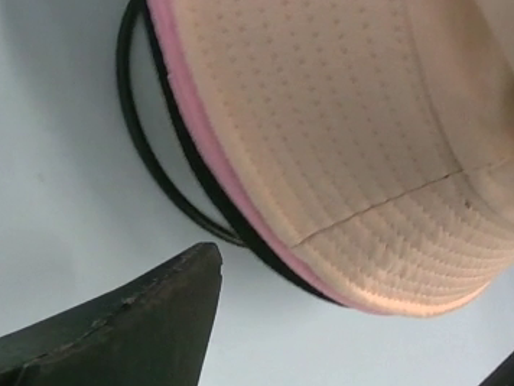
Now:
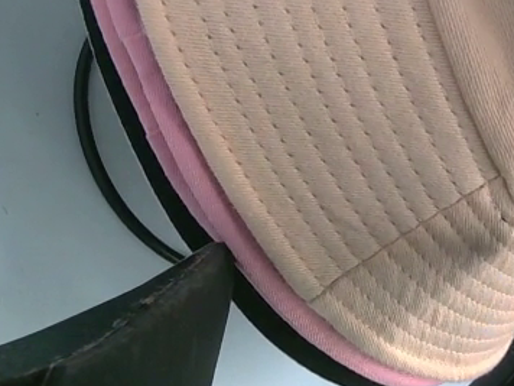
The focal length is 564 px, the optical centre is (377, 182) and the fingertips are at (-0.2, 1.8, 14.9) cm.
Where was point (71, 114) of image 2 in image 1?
[112, 72]
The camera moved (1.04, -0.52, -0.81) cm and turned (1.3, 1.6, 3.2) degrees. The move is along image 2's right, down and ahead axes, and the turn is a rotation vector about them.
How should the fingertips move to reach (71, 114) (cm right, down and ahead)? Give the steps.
In image 1: (112, 72)
Lens distortion: small
Corrected for the turn = (112, 72) rotated by (-1.3, -1.6, -3.2) degrees = (88, 99)
Shift in x = 88 - 71 = 17 px
Pixels from centre = 88 - 377 = -289 px
Depth = (focal length * move right - pixels from centre * move ahead) / shift = (564 * 1.04 - (-289) * (-0.81)) / 17 = (586.56 - 234.09) / 17 = 352.47 / 17 = 20.7 cm
Right of the camera = (x - centre x) * depth / focal length = (71 - 377) * 20.7 / 564 = -11.2 cm
Down from the camera = (y - centre y) * depth / focal length = (114 - 182) * 20.7 / 564 = -2.5 cm
From the fingertips = (right, down, depth) - fingertips = (-11.2, -2.5, 20.7) - (-0.2, 1.8, 14.9) = (-11.0, -4.3, 5.8) cm
Between the fingers? no
